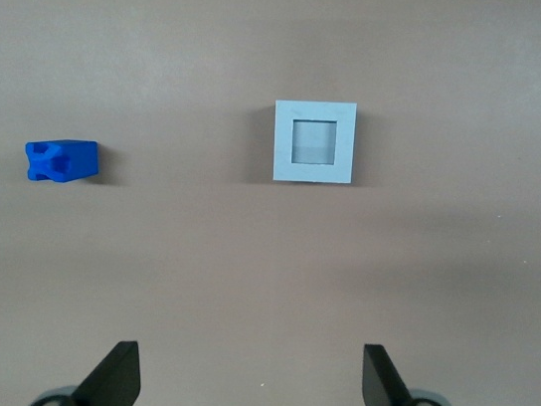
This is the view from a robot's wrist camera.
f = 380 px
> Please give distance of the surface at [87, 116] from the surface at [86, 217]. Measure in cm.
14.2
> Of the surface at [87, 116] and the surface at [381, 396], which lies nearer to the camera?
surface at [381, 396]
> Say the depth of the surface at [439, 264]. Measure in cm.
53.8
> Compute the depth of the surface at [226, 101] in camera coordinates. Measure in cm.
51.2
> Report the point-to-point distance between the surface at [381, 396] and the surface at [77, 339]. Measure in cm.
61.4
